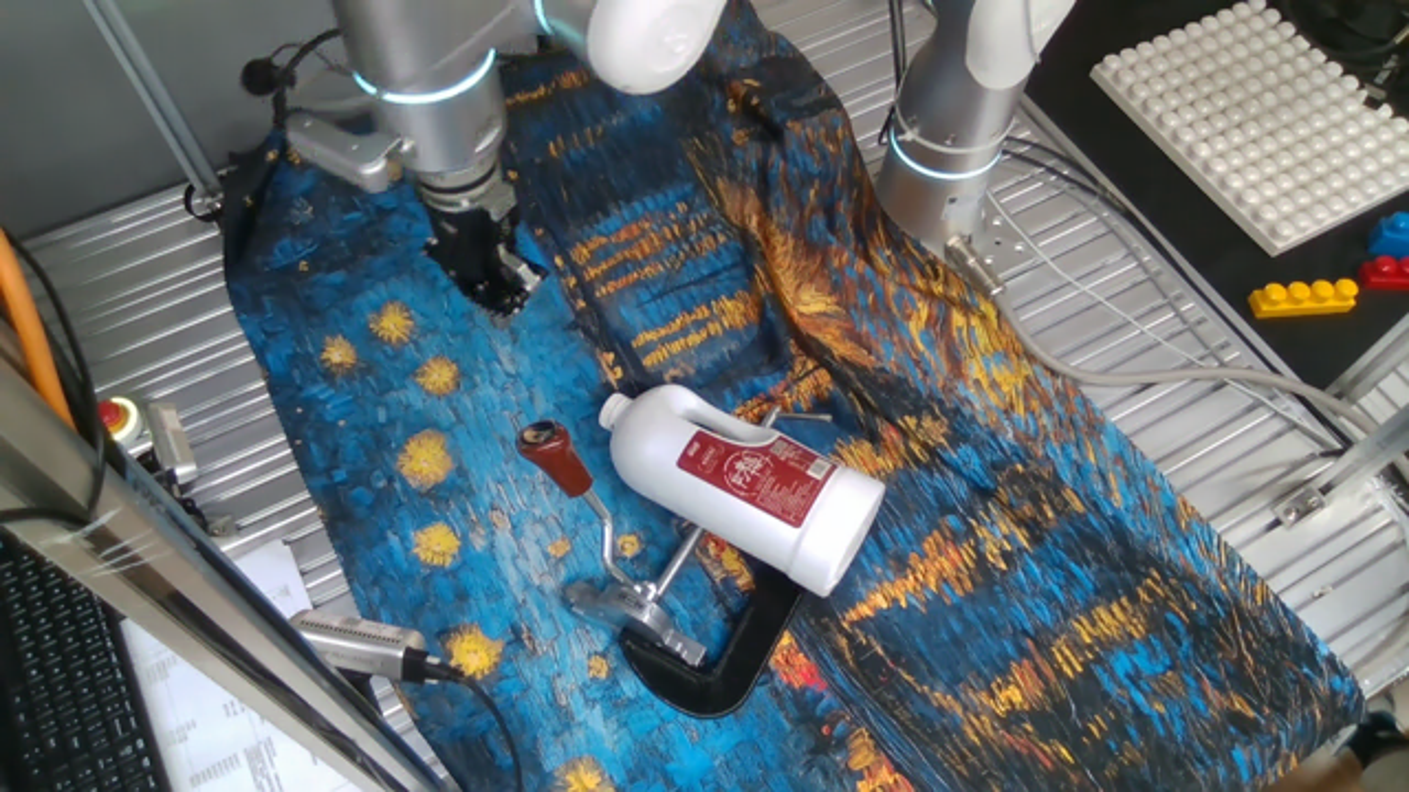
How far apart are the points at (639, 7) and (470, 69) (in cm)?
14.9
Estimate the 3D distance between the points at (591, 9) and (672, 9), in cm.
5.1
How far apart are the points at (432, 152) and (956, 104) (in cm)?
54.1
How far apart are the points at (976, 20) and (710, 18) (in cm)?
35.8
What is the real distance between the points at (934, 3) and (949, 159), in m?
0.178
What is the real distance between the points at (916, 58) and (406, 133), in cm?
55.1
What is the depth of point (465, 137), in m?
0.749
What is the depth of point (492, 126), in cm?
76.4
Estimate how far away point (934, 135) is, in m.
1.065
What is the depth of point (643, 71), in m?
0.663
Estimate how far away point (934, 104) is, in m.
1.036
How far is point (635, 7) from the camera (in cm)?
62.7
